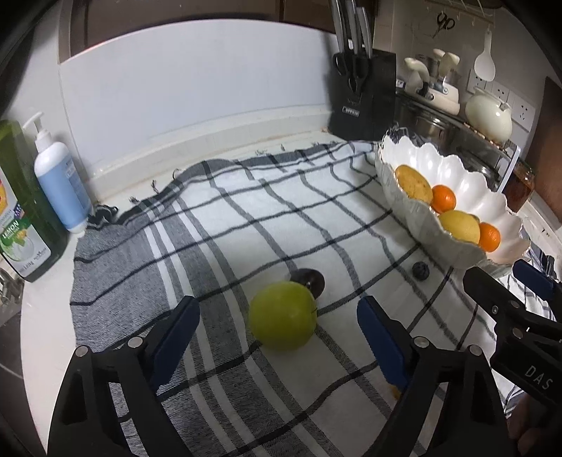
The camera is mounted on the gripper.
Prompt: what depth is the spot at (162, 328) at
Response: 7.5 cm, roughly.

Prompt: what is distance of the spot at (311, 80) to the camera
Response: 36.9 cm from the camera.

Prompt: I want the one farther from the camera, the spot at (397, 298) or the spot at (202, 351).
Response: The spot at (397, 298) lies farther out.

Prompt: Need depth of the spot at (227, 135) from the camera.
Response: Looks like 34.4 cm.

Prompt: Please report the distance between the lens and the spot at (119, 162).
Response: I'd say 25.9 cm.

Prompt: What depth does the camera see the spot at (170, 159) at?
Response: Looks like 30.6 cm.

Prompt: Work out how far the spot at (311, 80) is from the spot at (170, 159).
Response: ~32.9 cm

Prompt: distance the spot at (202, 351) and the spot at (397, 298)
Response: My estimate is 17.7 cm.

